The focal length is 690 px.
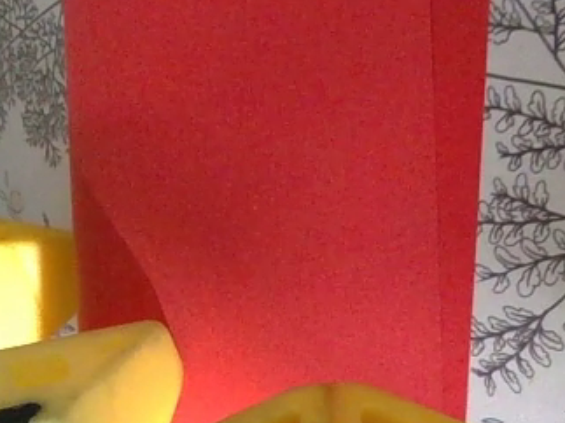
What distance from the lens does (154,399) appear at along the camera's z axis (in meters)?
0.136

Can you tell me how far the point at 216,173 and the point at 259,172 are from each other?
0.036ft

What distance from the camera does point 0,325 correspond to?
185mm

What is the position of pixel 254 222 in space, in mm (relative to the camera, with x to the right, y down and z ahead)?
(-6, 2, 141)

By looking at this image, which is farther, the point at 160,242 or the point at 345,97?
the point at 160,242

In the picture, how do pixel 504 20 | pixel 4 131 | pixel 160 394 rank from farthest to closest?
pixel 4 131 > pixel 160 394 > pixel 504 20

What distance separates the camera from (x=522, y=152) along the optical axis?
109 mm

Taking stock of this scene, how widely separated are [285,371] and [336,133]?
0.164 feet

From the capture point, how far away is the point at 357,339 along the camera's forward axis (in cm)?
13.3

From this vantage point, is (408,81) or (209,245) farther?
(209,245)

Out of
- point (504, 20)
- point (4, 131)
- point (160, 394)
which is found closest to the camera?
point (504, 20)

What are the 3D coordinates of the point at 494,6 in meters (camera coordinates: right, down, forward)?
(0.035, -0.034, 0.108)

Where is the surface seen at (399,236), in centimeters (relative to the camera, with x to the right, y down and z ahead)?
(2.2, 0.5, 12.5)

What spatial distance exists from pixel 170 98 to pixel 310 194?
0.040 m

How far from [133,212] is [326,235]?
0.048m

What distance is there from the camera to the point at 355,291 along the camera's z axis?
13.2 cm

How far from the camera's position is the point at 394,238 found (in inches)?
4.96

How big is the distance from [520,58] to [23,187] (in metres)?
0.161

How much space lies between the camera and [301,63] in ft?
0.428

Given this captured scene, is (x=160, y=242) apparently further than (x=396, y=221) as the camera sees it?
Yes

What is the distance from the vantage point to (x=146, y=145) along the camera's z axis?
0.506 ft

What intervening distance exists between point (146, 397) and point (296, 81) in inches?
2.63

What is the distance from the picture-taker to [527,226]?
111mm
